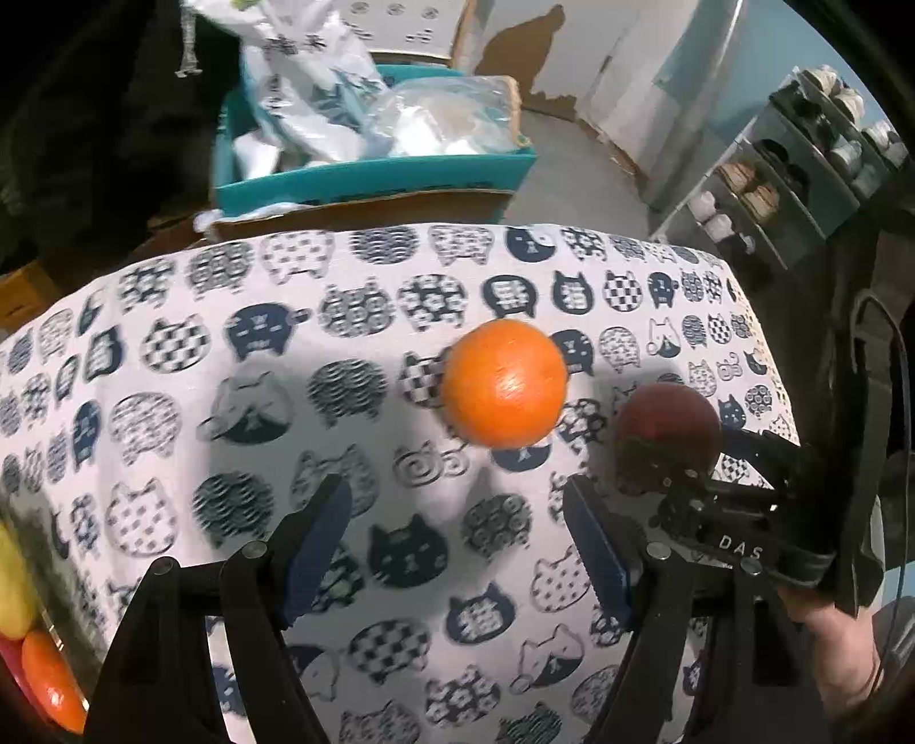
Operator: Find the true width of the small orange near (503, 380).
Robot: I'd estimate 5.8 cm.
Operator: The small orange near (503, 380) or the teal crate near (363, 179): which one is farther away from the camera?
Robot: The teal crate is the more distant one.
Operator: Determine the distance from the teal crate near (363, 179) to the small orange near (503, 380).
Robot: 25.5 cm or so.
